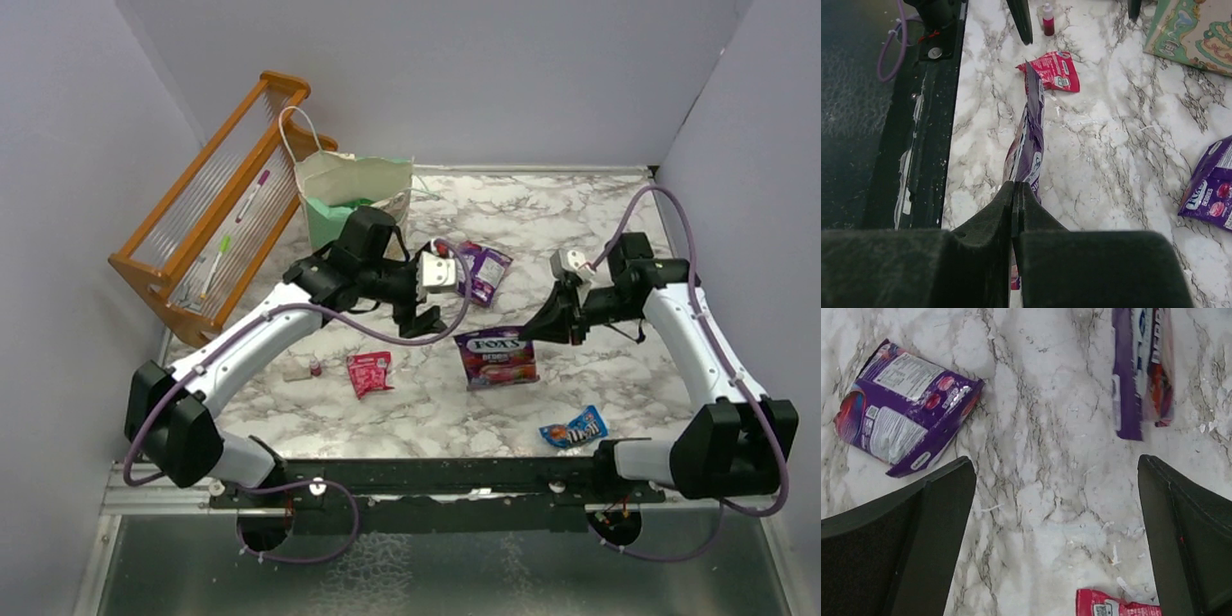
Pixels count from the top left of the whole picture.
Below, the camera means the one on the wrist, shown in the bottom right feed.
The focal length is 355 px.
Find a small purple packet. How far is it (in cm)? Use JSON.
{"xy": [902, 407], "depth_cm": 35.6}
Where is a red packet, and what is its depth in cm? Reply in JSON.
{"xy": [1118, 613], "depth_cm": 31.3}
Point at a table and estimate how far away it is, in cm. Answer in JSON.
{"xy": [1024, 334], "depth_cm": 40.4}
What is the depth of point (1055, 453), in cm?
37.0
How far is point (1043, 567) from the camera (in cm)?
34.6
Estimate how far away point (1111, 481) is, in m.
0.356
